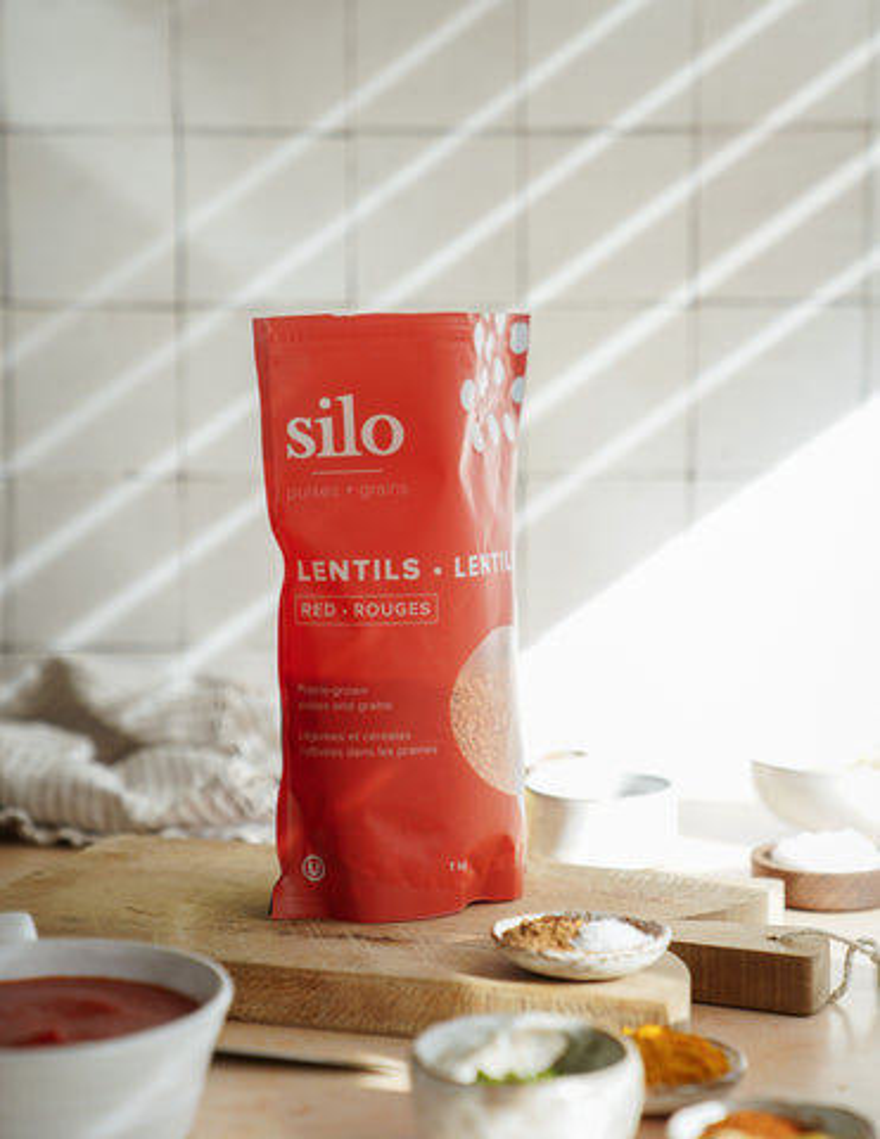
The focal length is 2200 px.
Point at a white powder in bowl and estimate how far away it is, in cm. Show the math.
Position in the image: (608, 936)
Edges: (572, 938), (648, 936)
Apparent span = √((648 - 572)² + (938 - 936)²) = 76 px
Real span ≈ 3.3 cm
Distance from the camera = focal length · real span / apparent span = 2200 · 3.3 / 76 = 95.5 cm
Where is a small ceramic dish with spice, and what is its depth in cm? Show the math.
Position in the image: (582, 943)
Edges: (494, 940), (667, 945)
Apparent span = √((667 - 494)² + (945 - 940)²) = 173 px
Real span ≈ 7.4 cm
Distance from the camera = focal length · real span / apparent span = 2200 · 7.4 / 173 = 94.1 cm
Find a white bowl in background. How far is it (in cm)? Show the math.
Position in the image: (598, 812)
Edges: (527, 796), (677, 831)
Apparent span = √((677 - 527)² + (831 - 796)²) = 154 px
Real span ≈ 8.1 cm
Distance from the camera = focal length · real span / apparent span = 2200 · 8.1 / 154 = 115.7 cm
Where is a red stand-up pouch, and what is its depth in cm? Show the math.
Position in the image: (397, 608)
Edges: (392, 314), (402, 917)
Apparent span = √((402 - 392)² + (917 - 314)²) = 603 px
Real span ≈ 28.1 cm
Distance from the camera = focal length · real span / apparent span = 2200 · 28.1 / 603 = 102.5 cm
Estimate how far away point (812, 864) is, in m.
1.17
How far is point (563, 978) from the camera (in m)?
0.94
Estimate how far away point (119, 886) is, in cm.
109.9
